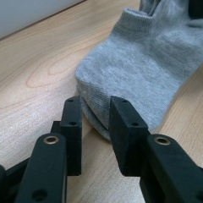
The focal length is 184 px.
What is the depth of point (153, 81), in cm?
14.0
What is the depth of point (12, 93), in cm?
12.9
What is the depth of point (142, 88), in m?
0.13
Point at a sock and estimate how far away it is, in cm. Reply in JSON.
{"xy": [152, 54], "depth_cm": 15.5}
